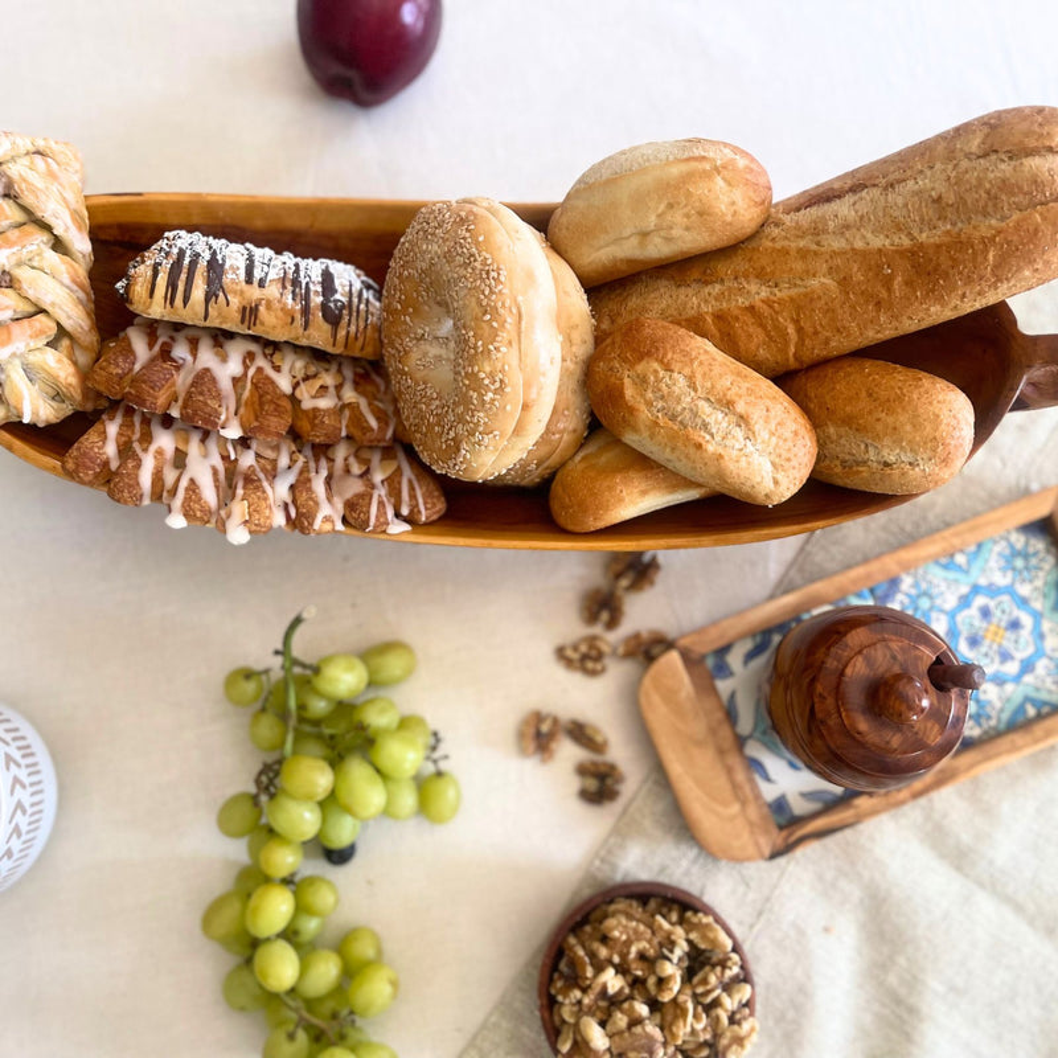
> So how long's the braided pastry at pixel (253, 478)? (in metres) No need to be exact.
0.16 m
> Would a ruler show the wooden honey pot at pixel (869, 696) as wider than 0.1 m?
No
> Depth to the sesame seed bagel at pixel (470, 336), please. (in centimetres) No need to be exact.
47 cm
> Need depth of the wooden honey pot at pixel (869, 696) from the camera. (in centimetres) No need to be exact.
50 cm
